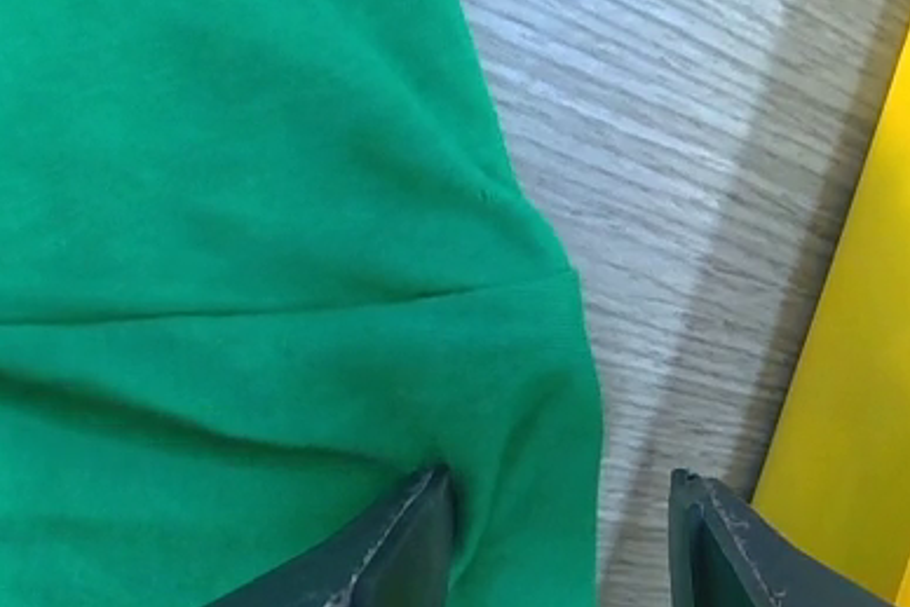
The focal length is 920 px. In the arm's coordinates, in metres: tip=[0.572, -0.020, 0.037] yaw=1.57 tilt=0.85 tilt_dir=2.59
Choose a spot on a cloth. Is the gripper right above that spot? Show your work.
Cloth: at (188, 263)
Going straight down, the gripper lands at: (527, 480)
Error right in the image ≈ -0.052 m
Error up in the image ≈ 0.038 m
Image right, in the arm's axes = (cos(yaw), sin(yaw)) = (cos(1.57), sin(1.57)) = (0.001, 1.000)
Image up, in the arm's axes = (-sin(yaw), cos(yaw)) = (-1.000, 0.001)
Move = error right × image right + error up × image up = -0.052 × (0.001, 1.000) + 0.038 × (-1.000, 0.001) = (-0.038, -0.052) m
New position = tip + move = (0.572, -0.020) + (-0.038, -0.052) = (0.534, -0.072) m
Length of the move = √((-0.038)² + (-0.052)²) = 0.064 m
Lined up (within 0.02 m)? 0.064 ≥ 0.02, so no
